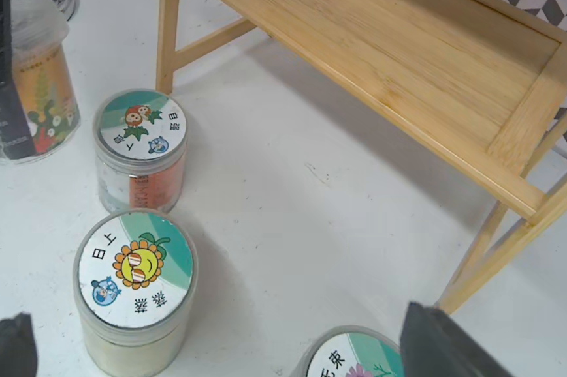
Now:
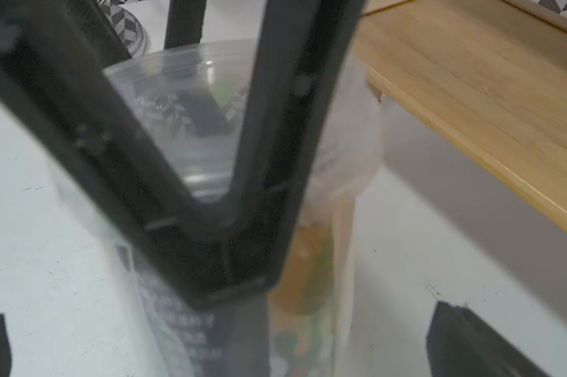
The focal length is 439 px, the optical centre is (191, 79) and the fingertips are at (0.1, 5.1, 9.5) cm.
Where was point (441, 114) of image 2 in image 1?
[277, 26]
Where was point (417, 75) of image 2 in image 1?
[268, 1]
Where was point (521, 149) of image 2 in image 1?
[333, 45]
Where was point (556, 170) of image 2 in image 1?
[352, 55]
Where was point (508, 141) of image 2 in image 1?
[324, 40]
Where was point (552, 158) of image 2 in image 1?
[352, 48]
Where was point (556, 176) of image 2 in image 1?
[350, 59]
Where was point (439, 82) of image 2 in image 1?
[284, 4]
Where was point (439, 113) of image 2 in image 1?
[276, 25]
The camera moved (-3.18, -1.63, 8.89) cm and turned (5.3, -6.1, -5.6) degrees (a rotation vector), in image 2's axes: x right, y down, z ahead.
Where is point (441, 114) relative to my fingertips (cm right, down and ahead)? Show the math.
In image 1: (277, 26)
Lens distortion: small
With the camera's turn undone = (277, 26) rotated by (-5.3, 6.1, 5.6) degrees = (329, 77)
Disparity in x = 329 - 441 = -112 px
Pixels from centre = 329 - 191 = 138 px
Depth = (focal length * move right - pixels from centre * move ahead) / disparity = (439 * (-3.18) - 138 * 8.89) / (-112) = (-1396.02 - 1226.82) / (-112) = -2622.84 / (-112) = 23.4 cm
Right of the camera ≈ 13.2 cm
Down from the camera ≈ 1.7 cm
From the fingertips = (right, down, depth) - fingertips = (13.2, 1.7, 23.4) - (0.1, 5.1, 9.5) = (13.1, -3.4, 13.9) cm
Between the fingers? no
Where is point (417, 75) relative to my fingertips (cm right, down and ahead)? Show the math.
In image 1: (268, 1)
Lens distortion: small
With the camera's turn undone = (268, 1) rotated by (-5.3, 6.1, 5.6) degrees = (322, 51)
Disparity in x = 322 - 417 = -95 px
Pixels from centre = 322 - 191 = 131 px
Depth = (focal length * move right - pixels from centre * move ahead) / disparity = (439 * (-3.18) - 131 * 8.89) / (-95) = (-1396.02 - 1164.59) / (-95) = -2560.61 / (-95) = 27.0 cm
Right of the camera = (x - centre x) * depth / focal length = (417 - 191) * 27.0 / 439 = 13.9 cm
Down from the camera = (y - centre y) * depth / focal length = (75 - 79) * 27.0 / 439 = -0.2 cm
From the fingertips = (right, down, depth) - fingertips = (13.9, -0.2, 27.0) - (0.1, 5.1, 9.5) = (13.8, -5.3, 17.5) cm
Between the fingers? no
